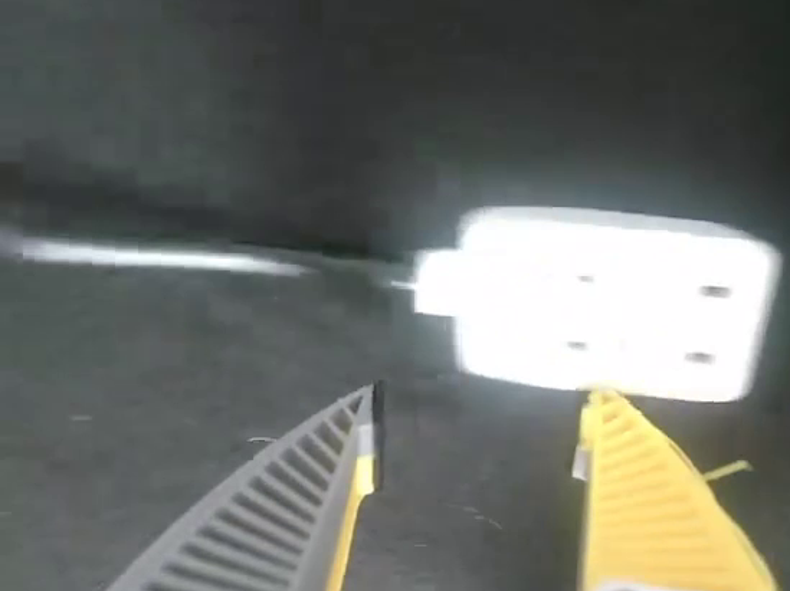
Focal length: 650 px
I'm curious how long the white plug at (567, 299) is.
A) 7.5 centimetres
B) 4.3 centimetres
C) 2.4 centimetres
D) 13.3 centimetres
A
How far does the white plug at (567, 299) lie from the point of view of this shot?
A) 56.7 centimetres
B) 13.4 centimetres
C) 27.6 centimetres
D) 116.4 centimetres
B
